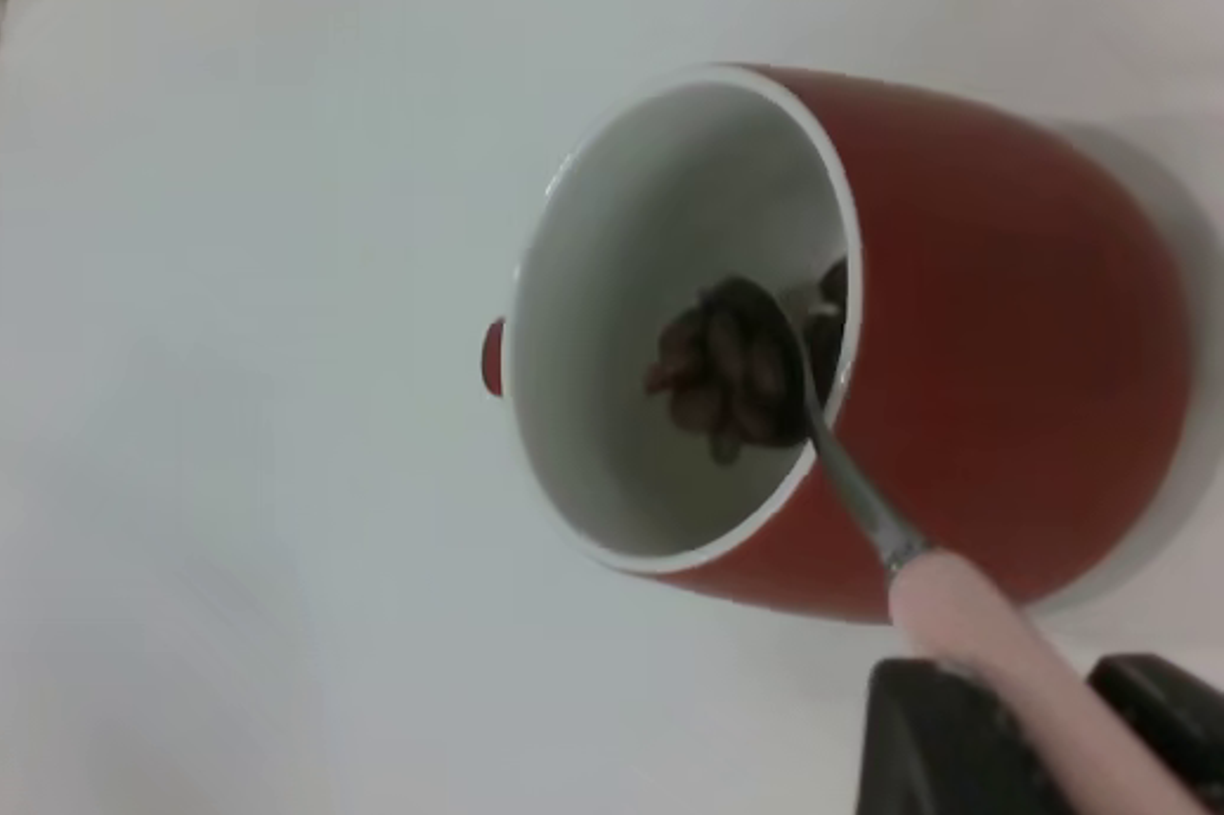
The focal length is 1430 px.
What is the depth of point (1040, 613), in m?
0.258
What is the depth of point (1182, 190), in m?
0.246
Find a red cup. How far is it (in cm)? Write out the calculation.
Pixel: (1017, 372)
Endpoints: (782, 607), (900, 89)
Size in the image = √((900 − 782)² + (607 − 89)²) = 531 px
Actual size ≈ 8.1 cm
Distance from the camera = focal length × actual size / size in the image = 1430 × 8.1 / 531 = 21.8 cm
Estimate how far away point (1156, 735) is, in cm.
11.3
